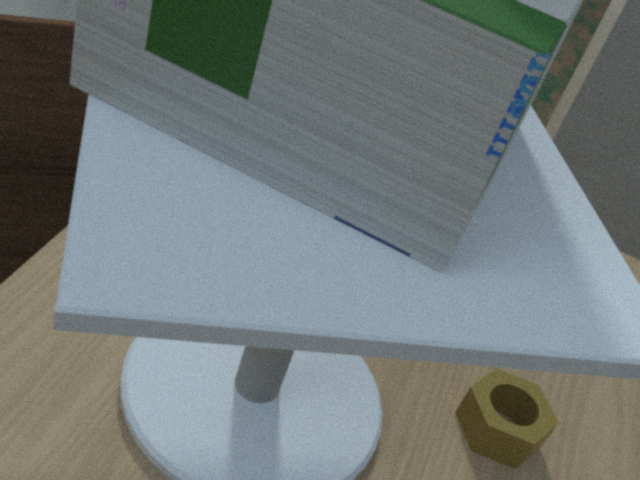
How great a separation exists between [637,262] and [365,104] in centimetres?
39.3

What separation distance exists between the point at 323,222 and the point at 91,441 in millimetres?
162

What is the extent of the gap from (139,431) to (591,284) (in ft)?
0.62

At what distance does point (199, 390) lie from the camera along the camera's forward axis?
356 millimetres

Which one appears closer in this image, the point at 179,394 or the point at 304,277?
the point at 304,277

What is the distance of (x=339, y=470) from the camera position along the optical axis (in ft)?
1.13

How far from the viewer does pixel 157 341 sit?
37.1 cm

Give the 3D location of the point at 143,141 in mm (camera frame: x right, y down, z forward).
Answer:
(-52, -29, 239)

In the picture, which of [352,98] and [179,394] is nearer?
[352,98]

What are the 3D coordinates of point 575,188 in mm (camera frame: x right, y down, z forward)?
(90, -18, 288)

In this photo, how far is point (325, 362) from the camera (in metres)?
0.39

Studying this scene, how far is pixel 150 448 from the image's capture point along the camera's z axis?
32.9 centimetres

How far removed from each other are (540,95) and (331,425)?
99.28 inches

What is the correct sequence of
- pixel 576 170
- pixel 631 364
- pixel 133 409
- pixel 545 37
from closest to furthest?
pixel 545 37
pixel 631 364
pixel 133 409
pixel 576 170

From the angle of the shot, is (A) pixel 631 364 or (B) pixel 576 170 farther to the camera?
(B) pixel 576 170

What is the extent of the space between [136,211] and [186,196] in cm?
1.6

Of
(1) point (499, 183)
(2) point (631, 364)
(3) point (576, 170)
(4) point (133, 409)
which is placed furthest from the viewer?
(3) point (576, 170)

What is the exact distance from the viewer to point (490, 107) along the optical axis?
19.9 centimetres

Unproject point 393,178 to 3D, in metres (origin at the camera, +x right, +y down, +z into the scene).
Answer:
(0.020, -0.017, 0.220)

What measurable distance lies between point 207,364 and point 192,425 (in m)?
0.04

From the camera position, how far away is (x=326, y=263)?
8.65 inches

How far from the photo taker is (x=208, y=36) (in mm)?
221

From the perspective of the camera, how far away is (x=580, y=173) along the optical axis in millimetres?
1856
